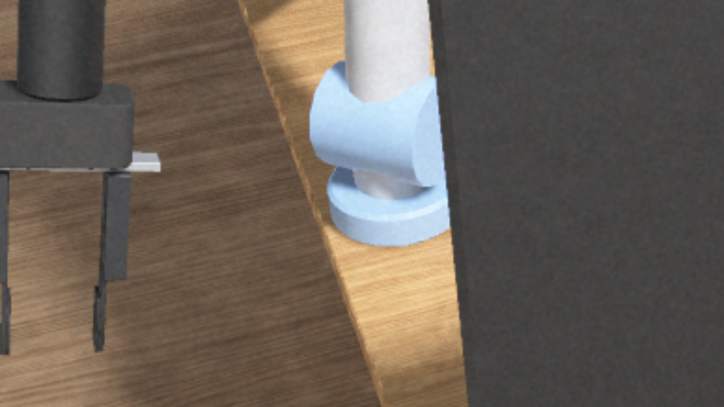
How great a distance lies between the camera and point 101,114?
2.505 feet

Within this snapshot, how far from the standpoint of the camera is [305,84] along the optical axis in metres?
1.41

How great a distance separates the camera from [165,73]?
9.525ft

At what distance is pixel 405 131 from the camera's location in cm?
108.1

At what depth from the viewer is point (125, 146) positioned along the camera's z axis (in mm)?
776

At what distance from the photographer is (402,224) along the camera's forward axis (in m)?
1.13

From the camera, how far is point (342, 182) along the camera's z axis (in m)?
1.18

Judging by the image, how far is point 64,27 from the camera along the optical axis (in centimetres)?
74.0
